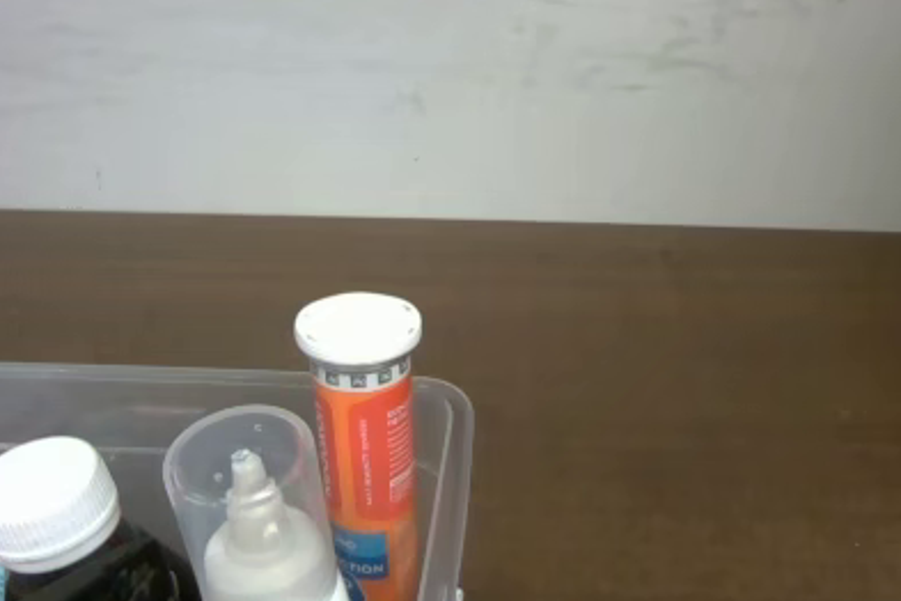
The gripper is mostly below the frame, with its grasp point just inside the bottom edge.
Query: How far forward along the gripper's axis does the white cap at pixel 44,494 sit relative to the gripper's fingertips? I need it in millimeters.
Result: 74 millimeters.
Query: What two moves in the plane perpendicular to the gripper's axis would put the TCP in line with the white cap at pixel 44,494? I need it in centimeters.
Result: Left by 12.0 centimeters / down by 4.7 centimeters.
